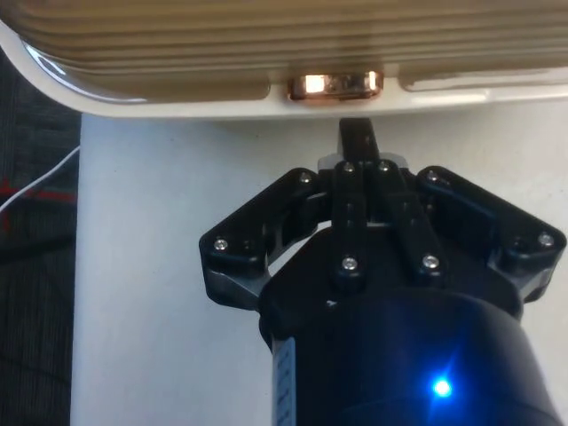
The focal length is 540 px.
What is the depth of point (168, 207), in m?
0.420
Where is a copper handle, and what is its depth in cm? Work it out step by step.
Pixel: (334, 86)
Edges: (287, 90), (382, 83)
Span in the image = √((382 − 287)² + (90 − 83)²) = 95 px
Actual span ≈ 4.3 cm
Depth = focal length × actual span ÷ span in the image = 540 × 4.3 ÷ 95 = 24.4 cm
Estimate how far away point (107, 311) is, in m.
0.433
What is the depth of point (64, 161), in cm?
110.3
